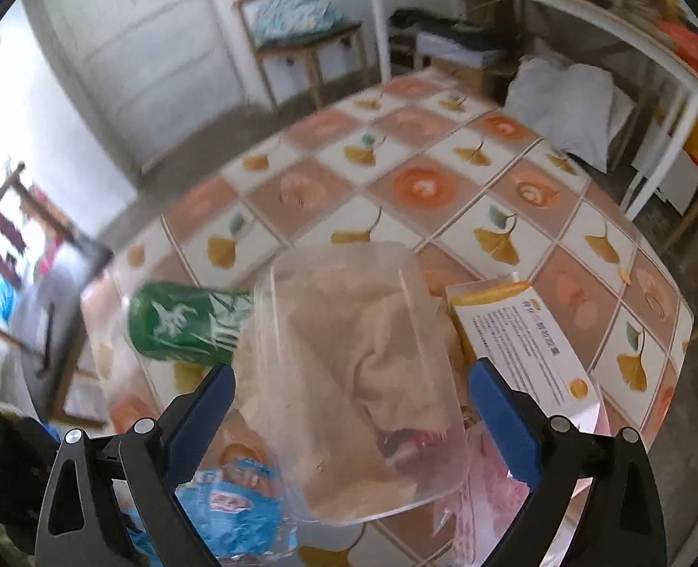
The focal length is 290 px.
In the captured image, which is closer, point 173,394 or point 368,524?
point 368,524

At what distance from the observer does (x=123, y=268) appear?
0.302 metres

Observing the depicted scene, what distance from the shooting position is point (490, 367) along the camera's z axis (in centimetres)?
9.8

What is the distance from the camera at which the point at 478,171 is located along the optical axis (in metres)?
0.305

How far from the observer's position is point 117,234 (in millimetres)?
1161

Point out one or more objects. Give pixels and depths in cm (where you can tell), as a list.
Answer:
- white side table (582, 13)
- pink plastic bag (486, 521)
- chair (305, 41): 88.5 cm
- clear plastic box (358, 374)

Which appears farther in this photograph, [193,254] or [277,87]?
[277,87]

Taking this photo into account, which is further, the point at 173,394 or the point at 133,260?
the point at 133,260

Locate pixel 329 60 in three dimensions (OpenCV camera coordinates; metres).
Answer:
(-0.114, -1.295, 1.338)

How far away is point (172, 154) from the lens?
1388 mm

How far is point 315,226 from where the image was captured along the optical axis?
29.2cm

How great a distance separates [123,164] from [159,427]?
68.23 inches

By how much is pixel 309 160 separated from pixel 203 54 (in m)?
1.530

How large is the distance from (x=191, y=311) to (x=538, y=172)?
40.2 cm

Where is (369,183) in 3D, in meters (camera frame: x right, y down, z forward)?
(0.023, -0.111, 0.313)

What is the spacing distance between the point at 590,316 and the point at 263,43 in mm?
1516

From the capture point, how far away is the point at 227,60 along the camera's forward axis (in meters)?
1.200

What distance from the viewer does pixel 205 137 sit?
1.401 meters
